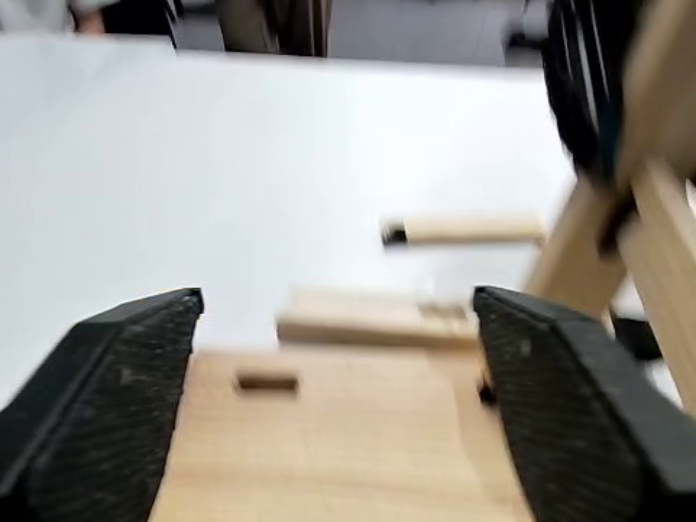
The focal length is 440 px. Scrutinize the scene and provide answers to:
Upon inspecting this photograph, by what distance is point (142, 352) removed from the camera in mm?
73

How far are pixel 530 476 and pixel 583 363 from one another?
25 millimetres

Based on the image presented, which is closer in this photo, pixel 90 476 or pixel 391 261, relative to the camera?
pixel 90 476

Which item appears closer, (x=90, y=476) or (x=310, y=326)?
(x=90, y=476)

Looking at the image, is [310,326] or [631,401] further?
[310,326]

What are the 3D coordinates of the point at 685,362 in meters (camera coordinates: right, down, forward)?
(0.098, 0.030, 0.133)

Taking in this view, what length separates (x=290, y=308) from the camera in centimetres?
27.9

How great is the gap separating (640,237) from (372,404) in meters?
0.142

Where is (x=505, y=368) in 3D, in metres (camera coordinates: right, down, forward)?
(0.030, 0.021, 0.087)

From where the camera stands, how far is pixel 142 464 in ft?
0.231

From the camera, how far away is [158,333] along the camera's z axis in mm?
79

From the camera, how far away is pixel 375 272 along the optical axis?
342mm

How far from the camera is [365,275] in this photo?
341 millimetres

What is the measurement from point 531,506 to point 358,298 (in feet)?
0.733

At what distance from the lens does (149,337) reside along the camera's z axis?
0.076 meters

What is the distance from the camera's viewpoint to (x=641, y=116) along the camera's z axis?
0.518 ft
